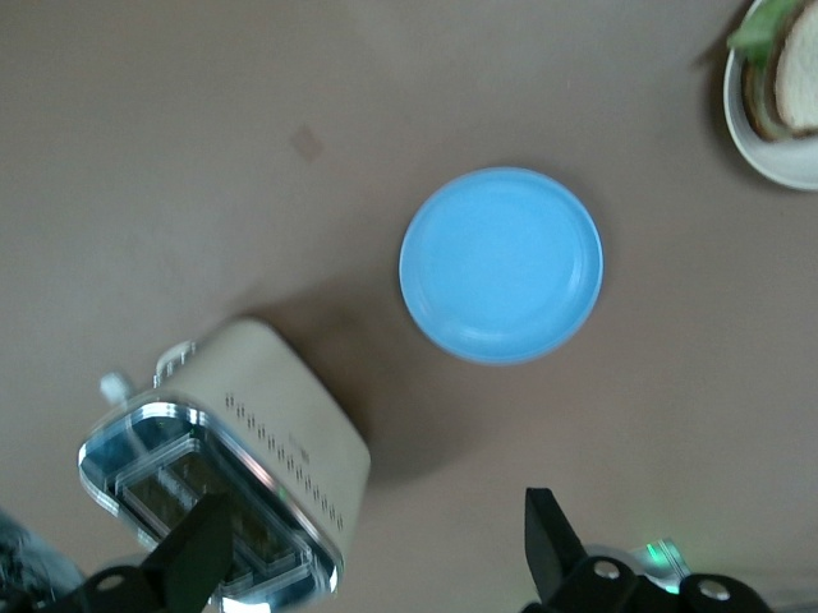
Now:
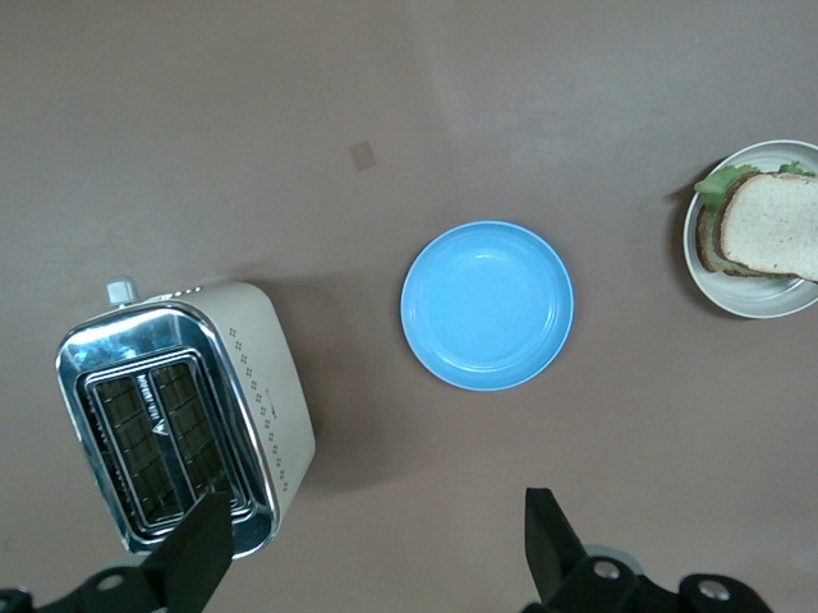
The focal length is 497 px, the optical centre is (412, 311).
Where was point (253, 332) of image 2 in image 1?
[257, 382]
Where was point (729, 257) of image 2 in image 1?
[794, 124]
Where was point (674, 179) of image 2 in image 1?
[698, 36]
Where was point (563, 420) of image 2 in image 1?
[622, 360]
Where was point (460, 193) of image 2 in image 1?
[431, 148]
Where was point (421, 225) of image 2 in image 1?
[399, 199]
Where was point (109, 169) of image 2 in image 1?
[72, 245]
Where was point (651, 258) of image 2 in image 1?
[687, 149]
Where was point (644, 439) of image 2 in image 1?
[724, 356]
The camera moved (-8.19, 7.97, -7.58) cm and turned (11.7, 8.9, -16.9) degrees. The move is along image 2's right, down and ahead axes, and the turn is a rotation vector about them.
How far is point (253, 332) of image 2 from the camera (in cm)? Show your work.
Same point in image 1: (257, 382)
Lens distortion: small
With the camera's turn undone = (257, 382) rotated by (-11.7, -8.9, 16.9) degrees = (127, 430)
Shift in x = 127 − 253 = -126 px
Pixels from centre = 127 − 412 = -285 px
Depth = (focal length × move right − pixels from centre × move ahead) ÷ shift = (497 × (-8.19) − (-285) × (-7.58)) ÷ (-126) = (-4070.43 − 2160.3) ÷ (-126) = -6230.73 ÷ (-126) = 49.5 cm
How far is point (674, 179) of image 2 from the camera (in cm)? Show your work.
Same point in image 1: (698, 36)
Lens distortion: small
With the camera's turn undone = (698, 36) rotated by (-11.7, -8.9, 16.9) degrees = (632, 239)
Shift in y = 239 − 179 = 60 px
Pixels from centre = 239 − 311 = -72 px
Depth = (focal length × move down − pixels from centre × move ahead) ÷ shift = (497 × 7.97 − (-72) × (-7.58)) ÷ 60 = (3961.09 − 545.76) ÷ 60 = 3415.33 ÷ 60 = 56.9 cm
